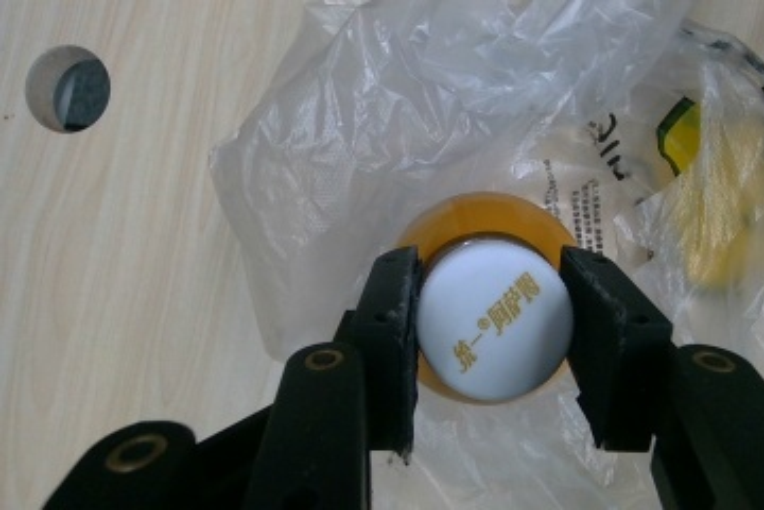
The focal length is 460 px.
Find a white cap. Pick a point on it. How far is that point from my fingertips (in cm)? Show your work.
Where the fingertips would meet: at (489, 285), depth ≈ 11.4 cm
White cap: at (495, 304), depth ≈ 6.9 cm
Ahead = object depth − fingertip depth = 6.9 − 11.4 = -4.5 cm
Right of the fingertips ≈ -0.3 cm
Down from the fingertips ≈ 0.0 cm
Straight-line distance = √(ahead² + right² + down²) = √((-4.5)² + (-0.3)² + 0.0²) = 4.5 cm
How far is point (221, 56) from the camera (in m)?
0.258
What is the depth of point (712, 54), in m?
0.193
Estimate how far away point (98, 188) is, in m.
0.260
